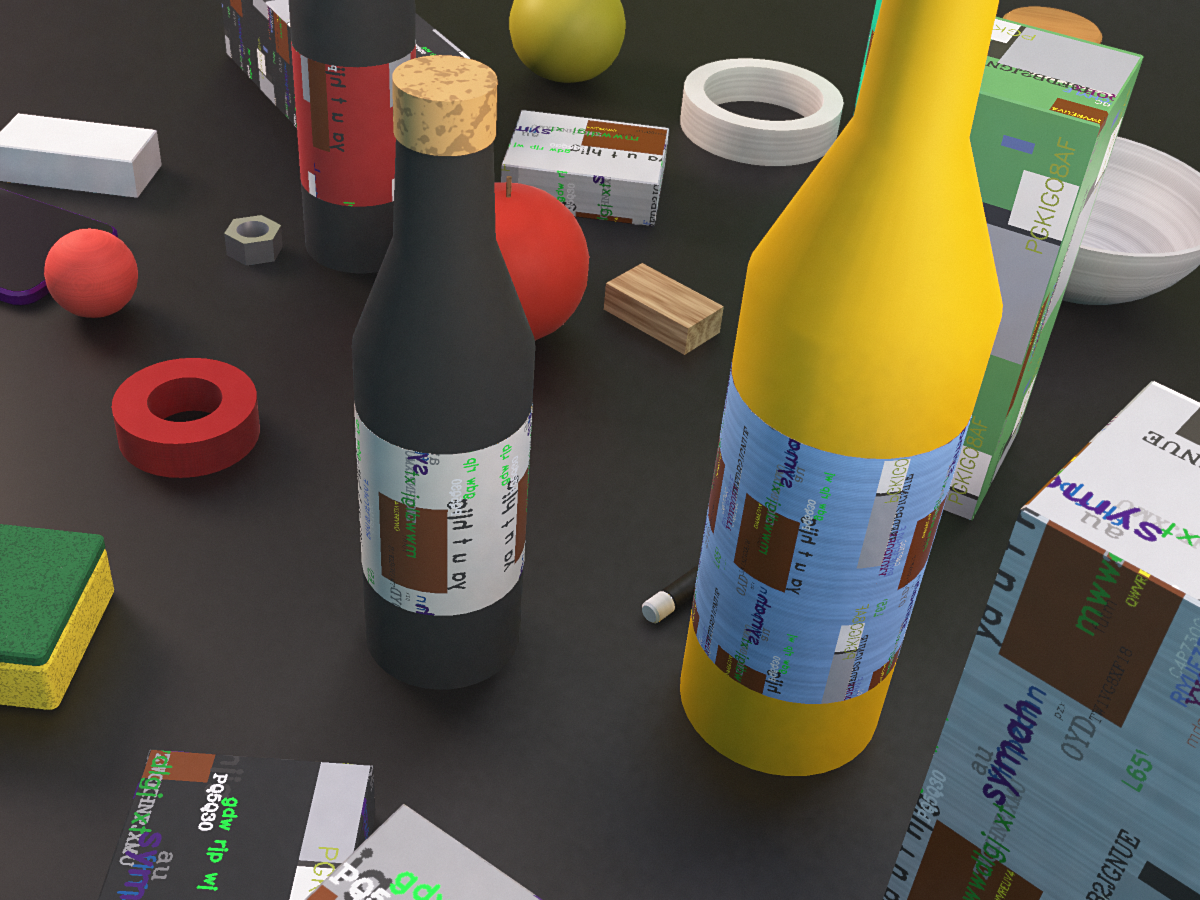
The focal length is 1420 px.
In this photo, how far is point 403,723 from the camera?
0.517 metres

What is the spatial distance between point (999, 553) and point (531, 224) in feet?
0.843

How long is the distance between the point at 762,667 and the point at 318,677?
169 mm

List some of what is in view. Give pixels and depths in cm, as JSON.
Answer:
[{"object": "nut", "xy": [253, 240], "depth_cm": 73.5}]

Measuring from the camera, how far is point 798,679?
47.9 cm

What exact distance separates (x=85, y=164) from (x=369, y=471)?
0.395 m

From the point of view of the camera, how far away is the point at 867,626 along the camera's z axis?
465mm

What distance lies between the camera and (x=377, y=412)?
456 mm

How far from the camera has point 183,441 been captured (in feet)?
1.969

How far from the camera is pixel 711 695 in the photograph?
50.6cm

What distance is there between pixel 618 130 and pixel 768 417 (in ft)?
1.456

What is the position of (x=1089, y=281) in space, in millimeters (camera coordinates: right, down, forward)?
(251, -86, 726)

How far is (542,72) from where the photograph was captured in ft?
2.996

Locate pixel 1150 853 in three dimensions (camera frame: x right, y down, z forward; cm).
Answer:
(12.7, 9.3, 32.7)

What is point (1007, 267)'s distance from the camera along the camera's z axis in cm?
55.1

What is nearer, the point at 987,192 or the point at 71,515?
the point at 987,192

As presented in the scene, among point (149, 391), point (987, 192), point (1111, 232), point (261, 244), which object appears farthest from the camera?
point (1111, 232)

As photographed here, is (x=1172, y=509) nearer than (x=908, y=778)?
Yes
